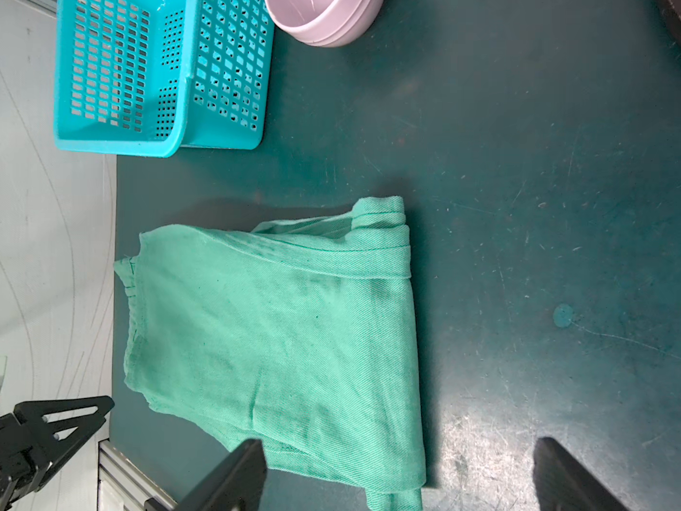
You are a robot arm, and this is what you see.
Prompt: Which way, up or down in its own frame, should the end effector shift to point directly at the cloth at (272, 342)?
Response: down

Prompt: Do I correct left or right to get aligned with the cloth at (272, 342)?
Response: left

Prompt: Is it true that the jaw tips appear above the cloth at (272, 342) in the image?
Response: no

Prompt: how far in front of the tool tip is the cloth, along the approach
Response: 0.221 m

